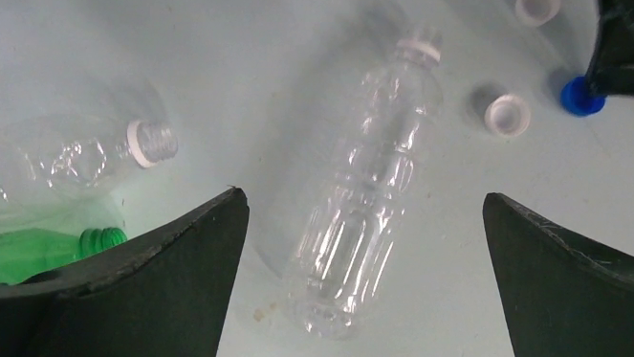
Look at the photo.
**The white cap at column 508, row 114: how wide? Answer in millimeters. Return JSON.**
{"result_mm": 35}

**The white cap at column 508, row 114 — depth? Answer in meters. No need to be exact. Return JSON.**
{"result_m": 0.32}

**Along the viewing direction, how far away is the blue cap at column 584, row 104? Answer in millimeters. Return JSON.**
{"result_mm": 313}

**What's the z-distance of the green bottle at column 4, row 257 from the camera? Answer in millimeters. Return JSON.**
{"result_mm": 248}

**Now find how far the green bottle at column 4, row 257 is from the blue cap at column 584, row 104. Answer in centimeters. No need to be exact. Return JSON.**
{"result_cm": 41}

